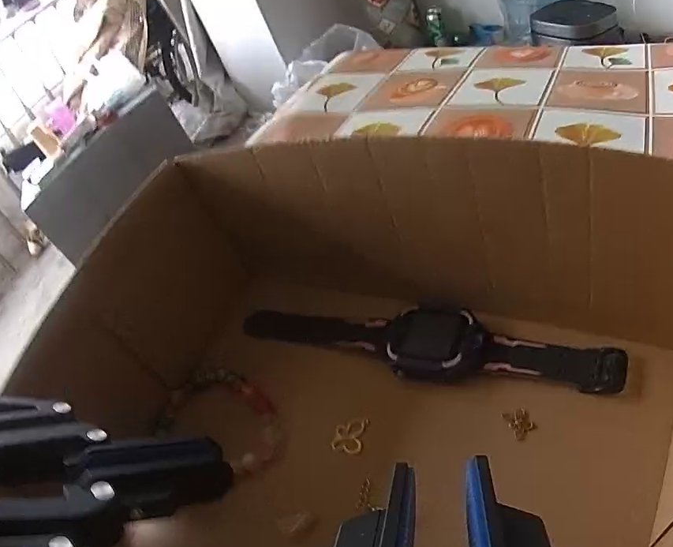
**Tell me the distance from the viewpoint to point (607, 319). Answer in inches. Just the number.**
8.3

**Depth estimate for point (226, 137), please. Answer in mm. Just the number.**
1875

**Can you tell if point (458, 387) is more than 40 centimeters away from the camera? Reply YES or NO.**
NO

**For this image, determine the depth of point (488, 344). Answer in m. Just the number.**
0.238

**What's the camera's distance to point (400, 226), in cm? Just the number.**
24.3

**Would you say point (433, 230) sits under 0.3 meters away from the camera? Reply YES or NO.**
YES

